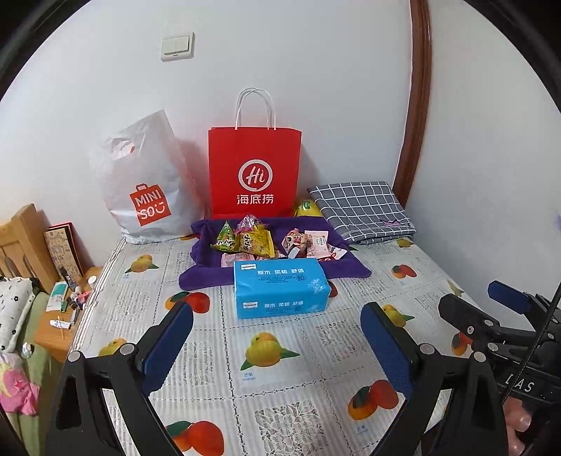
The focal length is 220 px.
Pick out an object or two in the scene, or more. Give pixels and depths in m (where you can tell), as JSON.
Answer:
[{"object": "folded checked cloth", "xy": [365, 210], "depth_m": 0.649}, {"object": "blue tissue pack", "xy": [281, 288], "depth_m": 0.329}, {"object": "white plastic bag", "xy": [147, 189], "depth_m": 0.424}, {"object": "cluttered wooden nightstand", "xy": [53, 333]}, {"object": "red paper bag", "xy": [254, 172], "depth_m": 0.508}, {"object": "yellow packet", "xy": [307, 209], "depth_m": 0.623}]

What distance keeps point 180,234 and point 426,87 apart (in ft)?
3.151

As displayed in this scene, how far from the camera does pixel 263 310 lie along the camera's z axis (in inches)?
13.27

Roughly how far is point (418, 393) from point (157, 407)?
298 mm

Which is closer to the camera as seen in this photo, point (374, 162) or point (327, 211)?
point (327, 211)

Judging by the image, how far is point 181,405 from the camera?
20.0cm

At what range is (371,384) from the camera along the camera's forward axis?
241 millimetres

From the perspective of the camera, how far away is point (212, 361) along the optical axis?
0.874ft

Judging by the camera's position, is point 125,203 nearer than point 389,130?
Yes

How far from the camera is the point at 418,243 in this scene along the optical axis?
2.338 feet

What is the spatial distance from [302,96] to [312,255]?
45.0 centimetres

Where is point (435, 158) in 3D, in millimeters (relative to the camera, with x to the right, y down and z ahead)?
(560, -304, 565)

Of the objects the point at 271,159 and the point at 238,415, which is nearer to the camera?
the point at 238,415

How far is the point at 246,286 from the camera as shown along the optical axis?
12.92 inches

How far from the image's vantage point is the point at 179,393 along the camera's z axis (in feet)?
0.702

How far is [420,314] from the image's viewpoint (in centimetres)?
35.1

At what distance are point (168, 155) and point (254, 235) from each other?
264mm

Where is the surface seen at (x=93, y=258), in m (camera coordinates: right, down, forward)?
(-0.722, 0.058, 0.619)
